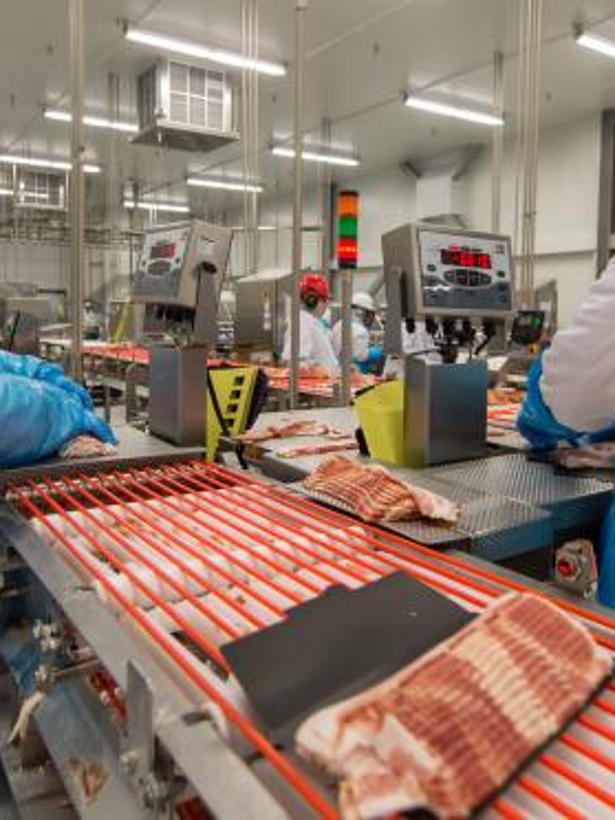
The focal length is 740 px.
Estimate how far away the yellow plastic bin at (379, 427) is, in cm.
193.8
